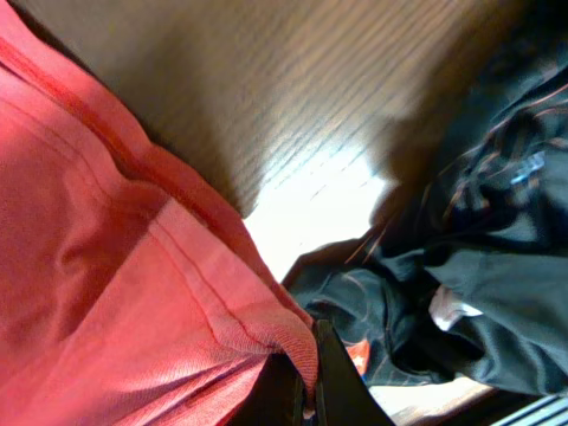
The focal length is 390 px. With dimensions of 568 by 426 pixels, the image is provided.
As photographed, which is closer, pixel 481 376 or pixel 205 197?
pixel 205 197

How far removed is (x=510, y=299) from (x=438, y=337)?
0.149 feet

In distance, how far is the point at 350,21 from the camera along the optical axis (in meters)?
0.162

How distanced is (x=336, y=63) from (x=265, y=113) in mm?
39

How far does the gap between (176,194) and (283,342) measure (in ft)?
0.384

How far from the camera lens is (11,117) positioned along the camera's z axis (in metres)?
0.175

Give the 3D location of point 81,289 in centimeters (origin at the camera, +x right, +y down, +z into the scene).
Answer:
(-9.6, 3.6, 18.7)

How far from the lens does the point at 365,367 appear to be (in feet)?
0.750

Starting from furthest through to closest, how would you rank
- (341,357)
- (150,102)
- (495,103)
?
(150,102) → (495,103) → (341,357)

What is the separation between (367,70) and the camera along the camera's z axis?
0.566 ft

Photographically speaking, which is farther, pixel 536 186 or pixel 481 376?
pixel 481 376

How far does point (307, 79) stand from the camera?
0.173m

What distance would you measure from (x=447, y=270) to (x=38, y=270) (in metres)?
0.190

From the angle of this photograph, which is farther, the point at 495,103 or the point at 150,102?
the point at 150,102

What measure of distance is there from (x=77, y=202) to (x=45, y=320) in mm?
58

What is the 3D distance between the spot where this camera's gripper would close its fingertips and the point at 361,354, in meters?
0.147

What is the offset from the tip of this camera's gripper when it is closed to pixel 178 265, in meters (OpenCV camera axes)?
(-0.053, -0.010, 0.083)

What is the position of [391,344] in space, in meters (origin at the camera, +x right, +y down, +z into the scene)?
(0.064, 0.079, 0.226)

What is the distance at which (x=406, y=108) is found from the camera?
0.182 m

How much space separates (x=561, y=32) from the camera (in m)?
0.143

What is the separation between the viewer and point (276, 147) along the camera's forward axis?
0.614ft

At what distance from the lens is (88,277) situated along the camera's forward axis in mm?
187

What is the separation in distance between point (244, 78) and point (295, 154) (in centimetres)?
4.3

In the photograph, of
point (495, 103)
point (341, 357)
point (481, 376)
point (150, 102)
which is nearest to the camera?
point (341, 357)

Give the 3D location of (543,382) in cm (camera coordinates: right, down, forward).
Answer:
(14.8, 9.7, 20.8)

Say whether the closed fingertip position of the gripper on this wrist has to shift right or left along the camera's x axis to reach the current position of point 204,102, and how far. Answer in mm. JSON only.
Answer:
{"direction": "left", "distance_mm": 41}

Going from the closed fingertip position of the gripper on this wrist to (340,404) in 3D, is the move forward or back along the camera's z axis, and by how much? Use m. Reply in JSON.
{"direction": "back", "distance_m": 0.037}
